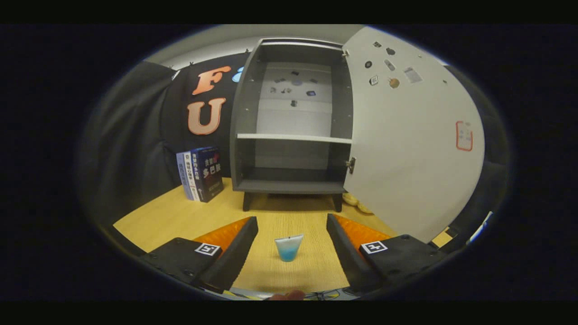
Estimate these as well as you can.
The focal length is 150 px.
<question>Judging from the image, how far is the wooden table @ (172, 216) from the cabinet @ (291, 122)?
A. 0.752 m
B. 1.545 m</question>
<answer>A</answer>
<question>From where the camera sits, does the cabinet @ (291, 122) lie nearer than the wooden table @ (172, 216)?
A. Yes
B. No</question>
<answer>B</answer>
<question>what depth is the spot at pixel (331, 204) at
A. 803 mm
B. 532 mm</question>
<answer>B</answer>
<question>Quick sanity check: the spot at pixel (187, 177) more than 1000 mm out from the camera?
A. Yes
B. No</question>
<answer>B</answer>
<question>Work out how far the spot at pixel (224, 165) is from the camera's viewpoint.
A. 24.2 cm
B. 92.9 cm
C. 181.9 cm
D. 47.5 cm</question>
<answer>B</answer>
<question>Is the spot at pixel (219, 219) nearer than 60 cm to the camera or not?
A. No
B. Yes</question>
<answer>B</answer>
